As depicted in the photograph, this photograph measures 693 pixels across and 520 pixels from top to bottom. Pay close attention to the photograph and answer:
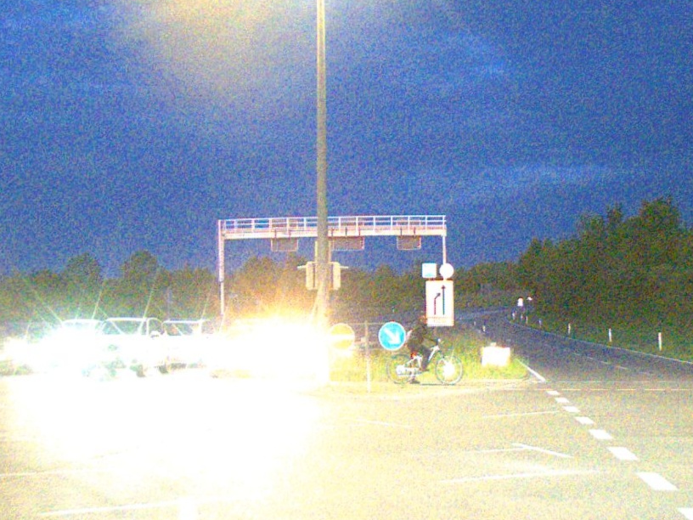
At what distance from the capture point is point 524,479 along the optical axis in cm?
1378

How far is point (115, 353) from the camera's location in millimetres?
39904

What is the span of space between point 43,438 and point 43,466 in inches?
160

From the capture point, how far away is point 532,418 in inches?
886

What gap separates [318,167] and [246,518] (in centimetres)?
2235

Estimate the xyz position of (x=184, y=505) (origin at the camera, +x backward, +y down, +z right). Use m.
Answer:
(-11.90, 2.01, -1.38)

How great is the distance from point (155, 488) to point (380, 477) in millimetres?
2328

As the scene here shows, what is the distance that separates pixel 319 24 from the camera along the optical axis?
3323cm

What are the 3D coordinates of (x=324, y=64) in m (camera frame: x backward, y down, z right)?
(-33.29, -4.47, -0.49)

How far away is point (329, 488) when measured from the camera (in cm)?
1330

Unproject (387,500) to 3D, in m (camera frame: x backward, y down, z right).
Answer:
(-12.11, 2.03, 0.37)

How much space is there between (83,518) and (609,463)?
6780mm

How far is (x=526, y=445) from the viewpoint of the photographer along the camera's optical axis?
17.7 metres

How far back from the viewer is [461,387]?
32.1m

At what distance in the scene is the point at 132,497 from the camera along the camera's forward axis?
12.5 m

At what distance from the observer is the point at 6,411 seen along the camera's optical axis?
25.1 meters

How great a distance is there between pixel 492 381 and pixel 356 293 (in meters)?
6.67

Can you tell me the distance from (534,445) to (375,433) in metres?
2.95
